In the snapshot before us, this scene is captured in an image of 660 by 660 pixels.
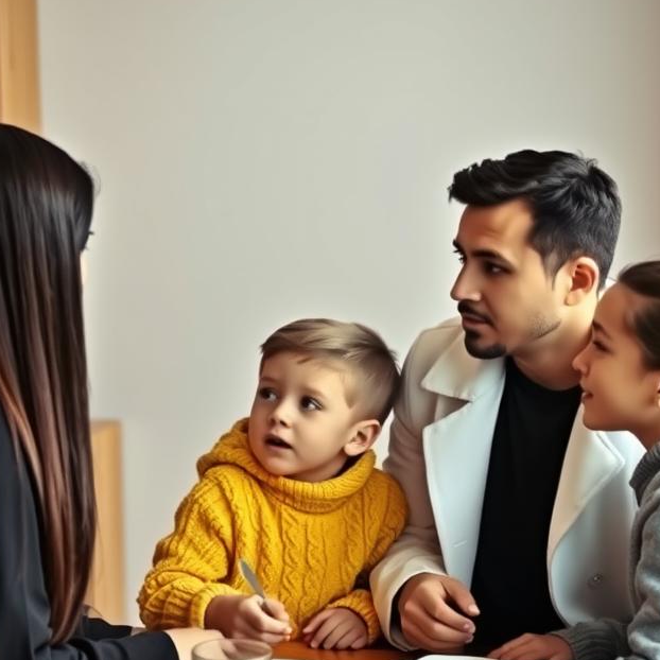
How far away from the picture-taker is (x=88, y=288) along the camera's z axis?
395 cm

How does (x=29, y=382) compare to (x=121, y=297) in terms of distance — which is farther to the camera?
(x=121, y=297)

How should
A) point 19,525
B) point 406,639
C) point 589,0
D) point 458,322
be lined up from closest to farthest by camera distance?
point 19,525 → point 406,639 → point 458,322 → point 589,0

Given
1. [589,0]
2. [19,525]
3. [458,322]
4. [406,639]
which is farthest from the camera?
[589,0]

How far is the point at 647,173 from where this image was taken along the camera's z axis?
3.66 metres

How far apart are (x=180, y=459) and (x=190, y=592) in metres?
2.24

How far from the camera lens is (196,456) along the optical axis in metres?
3.91

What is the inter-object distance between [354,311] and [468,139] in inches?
21.9

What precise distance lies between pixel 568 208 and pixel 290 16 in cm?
190

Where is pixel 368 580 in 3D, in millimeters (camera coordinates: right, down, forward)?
(53, 343, 1863)

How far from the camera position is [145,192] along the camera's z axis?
3.91 meters

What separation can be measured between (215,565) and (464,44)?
2.24 metres

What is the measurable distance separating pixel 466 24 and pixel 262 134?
0.62 meters

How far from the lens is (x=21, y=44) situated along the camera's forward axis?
384 cm

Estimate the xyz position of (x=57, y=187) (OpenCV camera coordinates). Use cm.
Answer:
(-28, -15, 142)

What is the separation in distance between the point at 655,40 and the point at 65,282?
2.57 metres

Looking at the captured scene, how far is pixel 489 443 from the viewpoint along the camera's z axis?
6.59 feet

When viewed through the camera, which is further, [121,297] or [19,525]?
[121,297]

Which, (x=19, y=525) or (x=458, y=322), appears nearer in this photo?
(x=19, y=525)

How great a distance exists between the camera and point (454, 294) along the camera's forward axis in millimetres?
2010

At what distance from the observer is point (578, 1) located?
3.66 m

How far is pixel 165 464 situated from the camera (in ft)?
13.0

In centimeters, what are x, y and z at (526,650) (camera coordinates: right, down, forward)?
(23, 37, 158)
